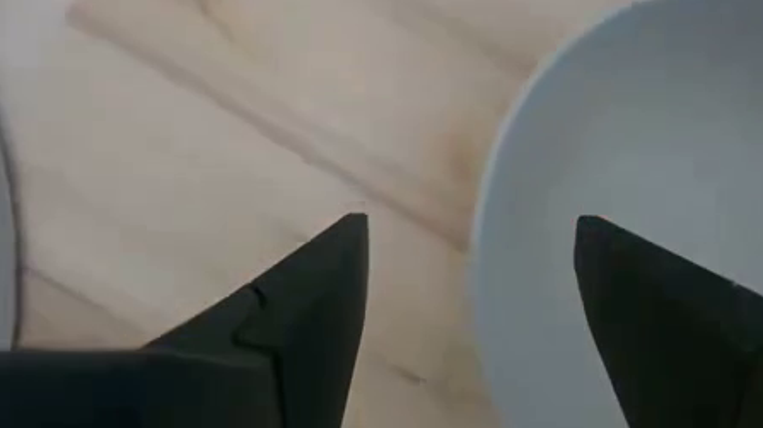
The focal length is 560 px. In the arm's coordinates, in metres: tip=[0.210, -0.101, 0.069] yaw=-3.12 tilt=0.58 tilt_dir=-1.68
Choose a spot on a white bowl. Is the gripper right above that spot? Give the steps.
White bowl: pixel (728, 174)
Going straight down, the gripper lands at: (432, 248)
Gap right in the picture ≈ 0.108 m
Gap up in the picture ≈ 0.027 m
Picture right, in the arm's axes = (cos(yaw), sin(yaw)) = (cos(-3.12), sin(-3.12)) = (-1.000, -0.022)
Picture up, in the arm's axes = (-sin(yaw), cos(yaw)) = (0.022, -1.000)
Move = gap right * picture right + gap up * picture up = 0.108 * (-1.000, -0.022) + 0.027 * (0.022, -1.000) = (-0.107, -0.029) m
Target = tip + move = (0.210, -0.101) + (-0.107, -0.029) = (0.103, -0.130) m
Distance to move = sqrt((-0.107)^2 + (-0.029)^2) = 0.111 m
Lined up (within 0.02 m)? 0.111 >= 0.02, so no
